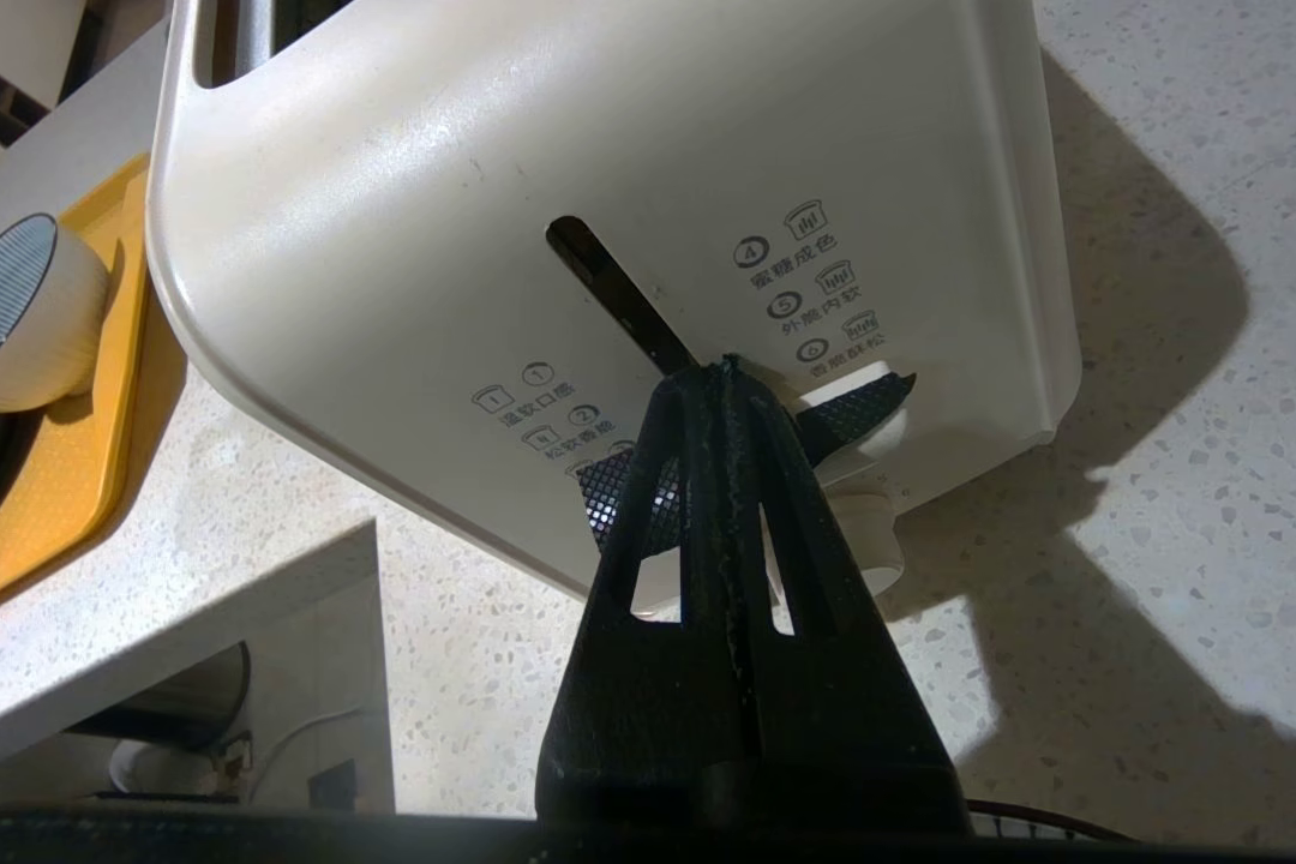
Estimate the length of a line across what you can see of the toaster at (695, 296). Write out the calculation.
Actual size ~ 13.8 cm
Endpoints: (160, 296), (1069, 296)
Size in the image = 1069 - 160 = 909 px
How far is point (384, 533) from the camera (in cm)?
28.6
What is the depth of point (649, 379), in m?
0.120
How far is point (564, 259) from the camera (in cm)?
9.9
